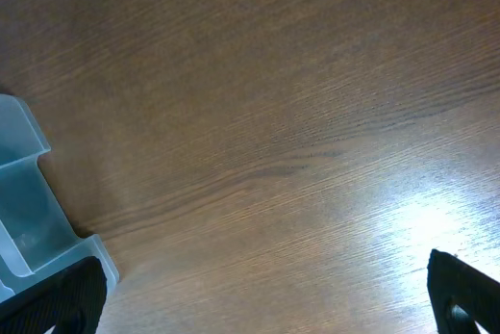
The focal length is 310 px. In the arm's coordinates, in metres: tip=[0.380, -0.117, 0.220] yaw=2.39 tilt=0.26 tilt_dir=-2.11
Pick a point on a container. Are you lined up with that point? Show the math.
Container: pixel (17, 243)
Going straight down, the gripper lands at: (266, 155)
Gap right in the picture ≈ -0.207 m
Gap up in the picture ≈ -0.065 m
Picture right, in the arm's axes = (cos(yaw), sin(yaw)) = (cos(2.39), sin(2.39)) = (-0.731, 0.683)
Picture up, in the arm's axes = (-sin(yaw), cos(yaw)) = (-0.683, -0.731)
Move = gap right × picture right + gap up × picture up = -0.207 × (-0.731, 0.683) + (-0.065) × (-0.683, -0.731) = (0.196, -0.094) m
Target = tip + move = (0.380, -0.117) + (0.196, -0.094) = (0.576, -0.211) m
Length of the move = √(0.196² + (-0.094)²) = 0.217 m
Lined up (within 0.02 m)? 0.217 ≥ 0.02, so no
